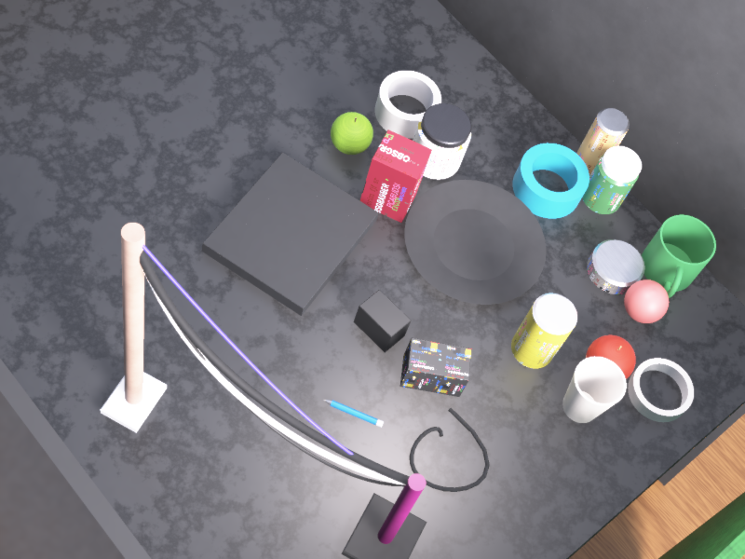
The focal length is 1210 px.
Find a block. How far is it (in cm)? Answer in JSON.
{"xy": [382, 320], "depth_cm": 173.0}
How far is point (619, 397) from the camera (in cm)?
169.1
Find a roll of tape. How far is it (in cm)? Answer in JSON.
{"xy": [409, 88], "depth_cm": 199.0}
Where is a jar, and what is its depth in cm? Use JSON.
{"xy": [612, 180], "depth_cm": 187.6}
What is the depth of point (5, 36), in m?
1.927
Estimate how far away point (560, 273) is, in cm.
188.6
